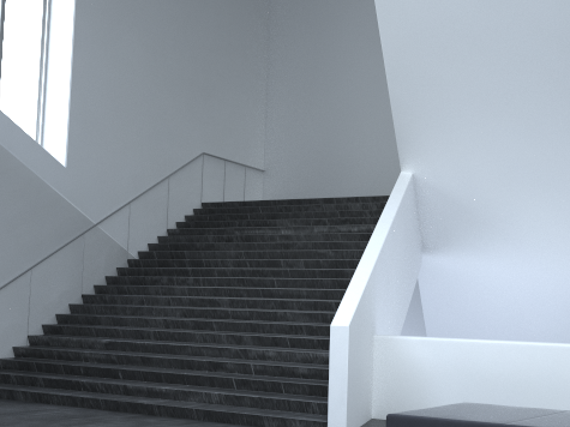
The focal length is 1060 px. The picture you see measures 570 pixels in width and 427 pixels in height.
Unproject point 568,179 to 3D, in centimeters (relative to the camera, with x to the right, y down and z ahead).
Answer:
(424, -51, 1565)

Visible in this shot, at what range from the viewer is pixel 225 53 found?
24764 mm

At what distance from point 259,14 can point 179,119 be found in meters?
5.14

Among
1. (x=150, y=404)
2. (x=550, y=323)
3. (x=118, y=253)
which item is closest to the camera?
(x=150, y=404)

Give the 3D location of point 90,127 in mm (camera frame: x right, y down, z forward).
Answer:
(-3483, -1555, 19601)

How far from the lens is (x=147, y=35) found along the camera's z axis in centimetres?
2144

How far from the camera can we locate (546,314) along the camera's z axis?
61.9ft

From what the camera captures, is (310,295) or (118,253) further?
(118,253)

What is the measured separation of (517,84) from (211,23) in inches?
428

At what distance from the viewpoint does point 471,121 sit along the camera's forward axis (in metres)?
16.0

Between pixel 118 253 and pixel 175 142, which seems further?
pixel 175 142

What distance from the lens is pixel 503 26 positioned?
1406 cm

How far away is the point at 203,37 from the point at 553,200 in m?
10.3

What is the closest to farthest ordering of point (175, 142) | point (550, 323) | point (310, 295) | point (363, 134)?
point (310, 295), point (550, 323), point (175, 142), point (363, 134)

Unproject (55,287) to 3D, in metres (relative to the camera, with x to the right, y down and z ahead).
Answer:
(-3.87, 1.25, 18.64)

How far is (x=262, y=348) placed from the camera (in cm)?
1507

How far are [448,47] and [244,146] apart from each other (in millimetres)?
11235

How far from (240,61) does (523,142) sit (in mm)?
11252

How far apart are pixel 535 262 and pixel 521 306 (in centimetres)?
162

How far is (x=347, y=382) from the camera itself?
1231 centimetres

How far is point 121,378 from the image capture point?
612 inches

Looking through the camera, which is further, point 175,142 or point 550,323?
point 175,142

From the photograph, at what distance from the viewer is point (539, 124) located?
15100mm
